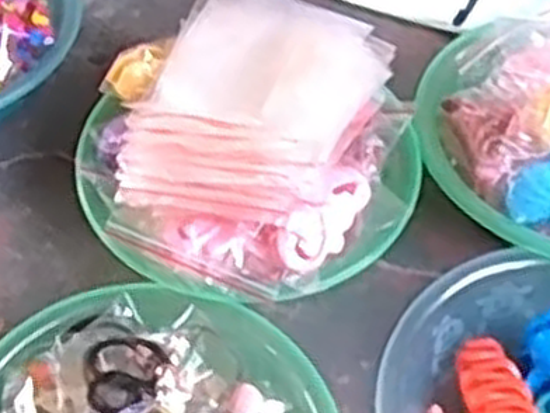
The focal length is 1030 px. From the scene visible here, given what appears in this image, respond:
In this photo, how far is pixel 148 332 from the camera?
660 millimetres

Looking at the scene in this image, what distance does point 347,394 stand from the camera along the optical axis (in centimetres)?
70.5

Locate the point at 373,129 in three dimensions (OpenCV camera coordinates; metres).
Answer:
(0.070, -0.056, 0.746)

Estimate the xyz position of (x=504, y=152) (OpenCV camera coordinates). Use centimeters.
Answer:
(15.6, -3.8, 72.4)

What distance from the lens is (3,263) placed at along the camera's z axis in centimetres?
76.6

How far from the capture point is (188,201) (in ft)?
2.149

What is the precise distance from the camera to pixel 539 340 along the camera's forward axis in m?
0.666

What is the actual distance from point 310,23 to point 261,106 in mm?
97

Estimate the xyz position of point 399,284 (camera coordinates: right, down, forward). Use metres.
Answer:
(0.089, 0.055, 0.765)

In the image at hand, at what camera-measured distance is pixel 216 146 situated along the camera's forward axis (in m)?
0.636

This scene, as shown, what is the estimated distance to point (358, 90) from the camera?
0.708 meters

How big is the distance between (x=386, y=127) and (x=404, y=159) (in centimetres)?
2.7

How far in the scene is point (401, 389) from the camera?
659 millimetres

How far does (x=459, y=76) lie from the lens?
0.802m
